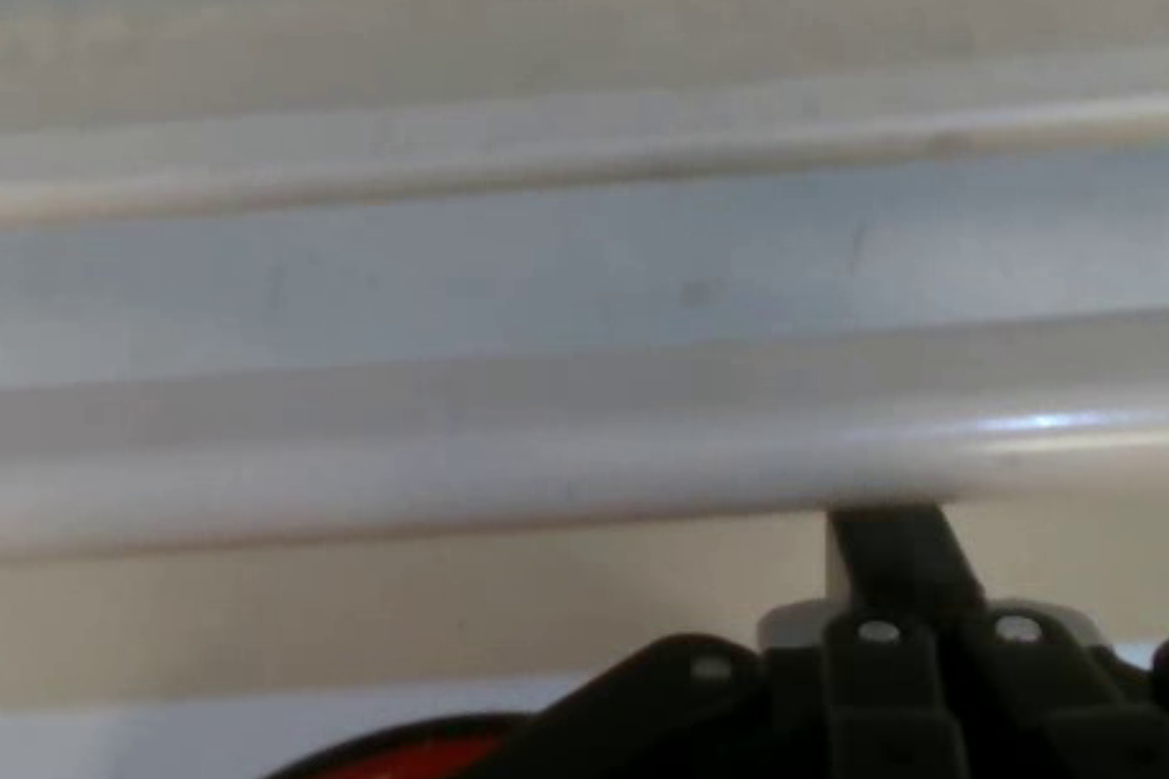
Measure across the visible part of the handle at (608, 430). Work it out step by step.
Physical span ~ 2.0 cm
Endpoints: (603, 353), (614, 519)
Span in the image = sqrt((614 - 603)**2 + (519 - 353)**2) = 166 px
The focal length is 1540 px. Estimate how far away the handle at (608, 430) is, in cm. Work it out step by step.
Depth = focal length * physical span / span in the image = 1540 * 2.0 / 166 = 18.6 cm
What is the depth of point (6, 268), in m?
0.33
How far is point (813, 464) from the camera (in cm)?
17.3
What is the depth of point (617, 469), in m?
0.17
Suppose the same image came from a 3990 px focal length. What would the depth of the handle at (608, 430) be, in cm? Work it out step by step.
Depth = focal length * physical span / span in the image = 3990 * 2.0 / 166 = 48.1 cm
